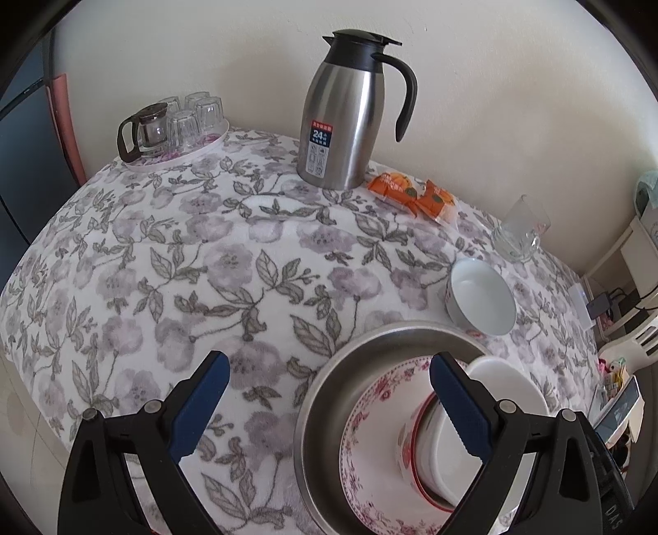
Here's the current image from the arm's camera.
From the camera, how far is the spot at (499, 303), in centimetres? 28.7 cm
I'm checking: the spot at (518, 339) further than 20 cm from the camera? yes
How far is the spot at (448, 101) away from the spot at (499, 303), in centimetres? 38.8 cm
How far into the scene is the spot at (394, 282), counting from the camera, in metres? 0.321 m
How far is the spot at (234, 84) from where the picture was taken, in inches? 17.0 in
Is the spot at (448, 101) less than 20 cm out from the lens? no
